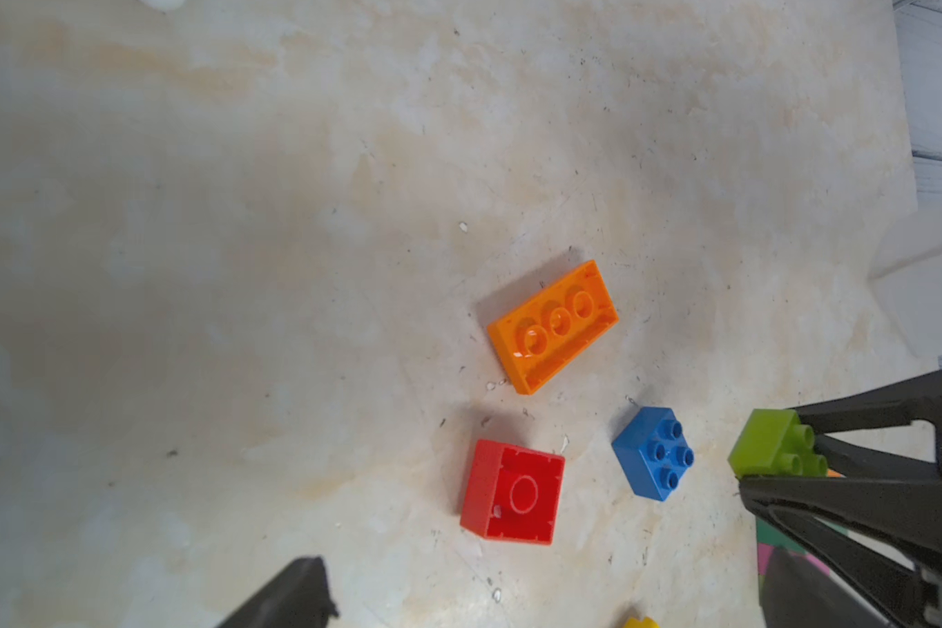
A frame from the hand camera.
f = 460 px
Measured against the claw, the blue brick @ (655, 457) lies right.
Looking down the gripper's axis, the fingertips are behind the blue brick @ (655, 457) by 4.1 inches.
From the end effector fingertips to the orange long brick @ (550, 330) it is 4.5 inches.
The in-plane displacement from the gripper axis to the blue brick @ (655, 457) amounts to 2.2 inches right and 2.8 inches down.
